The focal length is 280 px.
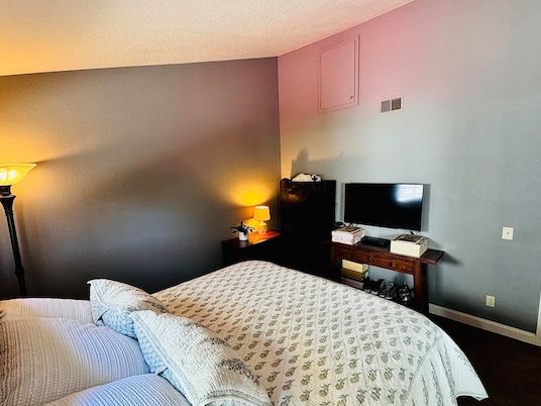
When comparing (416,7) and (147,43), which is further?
(416,7)

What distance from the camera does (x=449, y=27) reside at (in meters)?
2.44

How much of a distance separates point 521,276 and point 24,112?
163 inches

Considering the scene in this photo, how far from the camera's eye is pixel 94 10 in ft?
4.75

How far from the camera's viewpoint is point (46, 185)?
2221mm

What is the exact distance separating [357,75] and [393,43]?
0.43 meters

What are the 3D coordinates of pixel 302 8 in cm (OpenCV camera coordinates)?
(27, -165, 237)

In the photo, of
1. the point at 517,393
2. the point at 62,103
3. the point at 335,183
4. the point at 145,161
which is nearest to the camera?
the point at 517,393

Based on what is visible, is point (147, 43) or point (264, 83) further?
point (264, 83)

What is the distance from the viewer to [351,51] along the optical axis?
309 cm

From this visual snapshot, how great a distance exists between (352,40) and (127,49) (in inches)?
90.2

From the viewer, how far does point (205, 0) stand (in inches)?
69.7

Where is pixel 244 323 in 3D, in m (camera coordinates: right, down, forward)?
(-0.14, 0.68, 1.54)

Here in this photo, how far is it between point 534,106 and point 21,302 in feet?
11.9

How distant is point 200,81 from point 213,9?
123 cm

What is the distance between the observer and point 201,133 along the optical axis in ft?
10.2

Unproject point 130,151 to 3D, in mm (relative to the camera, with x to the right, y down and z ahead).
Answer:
(-1313, -478, 2623)

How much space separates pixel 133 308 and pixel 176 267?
1786 mm

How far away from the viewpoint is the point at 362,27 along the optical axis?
117 inches

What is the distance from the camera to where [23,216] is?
2.14 meters

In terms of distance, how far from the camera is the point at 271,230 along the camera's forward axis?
401cm

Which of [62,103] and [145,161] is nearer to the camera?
[62,103]

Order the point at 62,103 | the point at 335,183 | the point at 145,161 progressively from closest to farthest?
1. the point at 62,103
2. the point at 145,161
3. the point at 335,183
